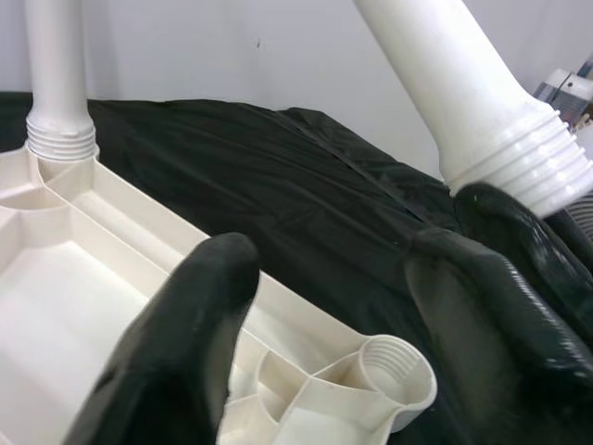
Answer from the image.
Query: Need depth of the spot at pixel (551, 111) from the camera.
Result: approx. 0.145 m
Query: Which is further off, the spot at pixel (396, 203) or the spot at pixel (20, 268)?
Result: the spot at pixel (396, 203)
Query: In terms of distance from the camera, by what margin does the spot at pixel (243, 186) exceed the spot at pixel (55, 237)?
Result: approx. 0.189 m
Query: does the spot at pixel (29, 166) sit further than 0.1 m away from the lens
Result: yep
Query: Estimate the true distance between the spot at pixel (551, 111) and the spot at pixel (396, 203).
Result: approx. 0.416 m
Query: what depth is the spot at pixel (136, 228) at
Result: approx. 0.334 m
